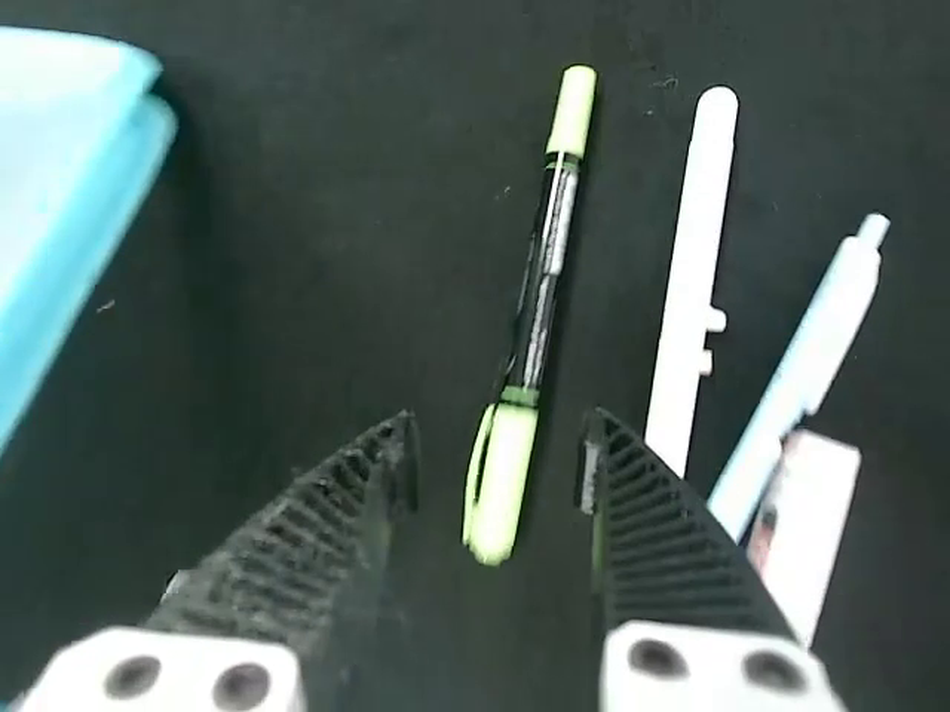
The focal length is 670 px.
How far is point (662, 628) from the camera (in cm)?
7.9
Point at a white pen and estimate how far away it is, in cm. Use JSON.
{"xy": [690, 284], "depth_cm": 19.2}
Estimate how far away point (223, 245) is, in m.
0.20
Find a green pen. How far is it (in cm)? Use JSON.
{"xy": [532, 356], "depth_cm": 19.1}
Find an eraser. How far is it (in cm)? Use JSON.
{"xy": [794, 512], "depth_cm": 17.9}
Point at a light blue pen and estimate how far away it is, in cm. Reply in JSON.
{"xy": [800, 371], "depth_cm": 19.0}
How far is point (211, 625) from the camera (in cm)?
8.3
